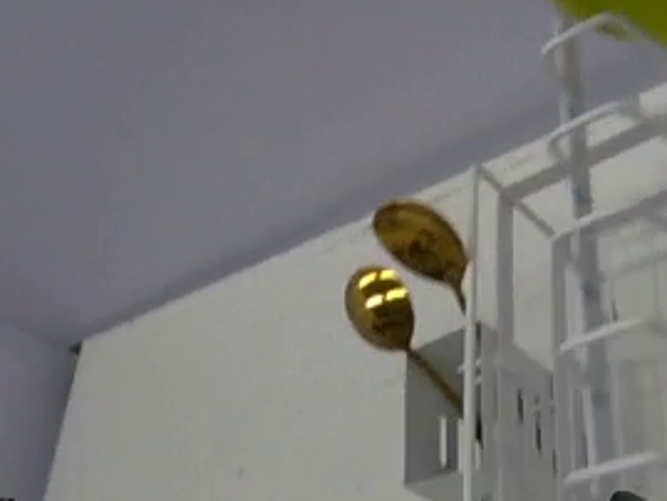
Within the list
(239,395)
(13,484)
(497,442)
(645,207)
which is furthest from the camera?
(13,484)

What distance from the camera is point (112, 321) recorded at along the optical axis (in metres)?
1.077

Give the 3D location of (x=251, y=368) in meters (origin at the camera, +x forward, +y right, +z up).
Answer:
(0.815, -0.069, -0.099)

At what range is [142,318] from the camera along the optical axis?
38.86 inches

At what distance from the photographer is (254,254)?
0.932 metres

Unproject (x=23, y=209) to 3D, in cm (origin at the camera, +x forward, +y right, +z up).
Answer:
(92.5, -29.2, 3.7)

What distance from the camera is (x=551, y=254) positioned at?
25.18 inches

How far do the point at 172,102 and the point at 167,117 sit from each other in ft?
0.061

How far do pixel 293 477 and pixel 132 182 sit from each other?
313 mm

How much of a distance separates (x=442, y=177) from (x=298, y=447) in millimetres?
239

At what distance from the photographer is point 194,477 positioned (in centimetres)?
79.3

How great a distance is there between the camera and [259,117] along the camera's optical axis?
2.546 ft

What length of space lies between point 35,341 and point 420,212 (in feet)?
2.359

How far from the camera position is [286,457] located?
728mm

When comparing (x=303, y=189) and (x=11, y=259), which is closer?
(x=303, y=189)

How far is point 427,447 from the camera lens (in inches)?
18.79

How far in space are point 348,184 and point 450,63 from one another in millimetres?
165

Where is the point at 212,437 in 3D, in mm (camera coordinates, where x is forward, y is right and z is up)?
(803, -102, -156)

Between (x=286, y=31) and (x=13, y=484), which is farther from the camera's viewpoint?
(x=13, y=484)

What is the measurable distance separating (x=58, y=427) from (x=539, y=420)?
0.721 m

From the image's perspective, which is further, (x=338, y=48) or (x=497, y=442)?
(x=338, y=48)

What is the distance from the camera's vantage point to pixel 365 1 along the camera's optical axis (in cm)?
66.7

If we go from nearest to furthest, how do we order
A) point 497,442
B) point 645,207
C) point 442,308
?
point 497,442 < point 645,207 < point 442,308
